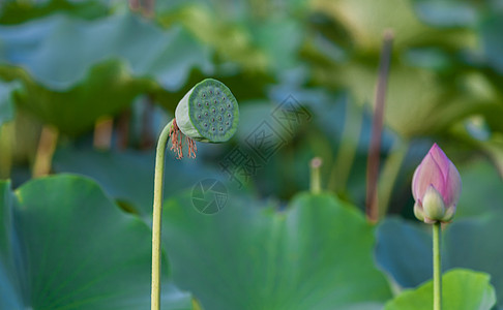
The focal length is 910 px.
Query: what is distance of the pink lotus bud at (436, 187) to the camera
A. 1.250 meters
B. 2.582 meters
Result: A. 1.250 meters
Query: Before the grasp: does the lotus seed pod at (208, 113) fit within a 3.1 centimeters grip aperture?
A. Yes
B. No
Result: B. No
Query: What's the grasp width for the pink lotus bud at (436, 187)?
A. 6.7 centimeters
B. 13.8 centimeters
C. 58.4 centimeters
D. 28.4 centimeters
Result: A. 6.7 centimeters
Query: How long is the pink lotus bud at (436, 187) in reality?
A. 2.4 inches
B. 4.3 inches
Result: B. 4.3 inches
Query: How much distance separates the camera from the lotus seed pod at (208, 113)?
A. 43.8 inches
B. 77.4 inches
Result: A. 43.8 inches
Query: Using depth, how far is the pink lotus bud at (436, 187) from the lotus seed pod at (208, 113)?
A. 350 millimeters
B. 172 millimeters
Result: A. 350 millimeters
